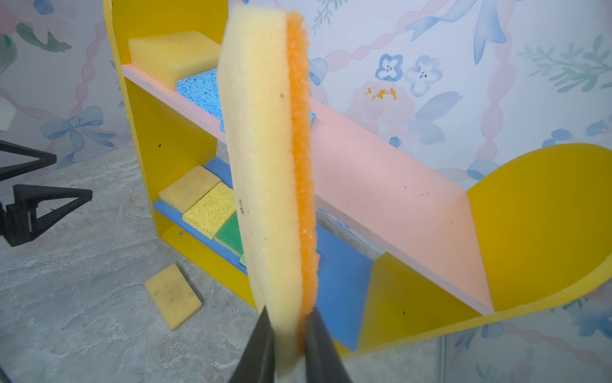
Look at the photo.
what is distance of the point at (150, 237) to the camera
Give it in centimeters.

About 54 cm from the camera.

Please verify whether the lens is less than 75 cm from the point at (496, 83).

yes

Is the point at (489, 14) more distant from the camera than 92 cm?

no

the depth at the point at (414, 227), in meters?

Its depth is about 0.26 m.

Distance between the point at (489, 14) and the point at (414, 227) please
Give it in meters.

Roughly 0.42 m.

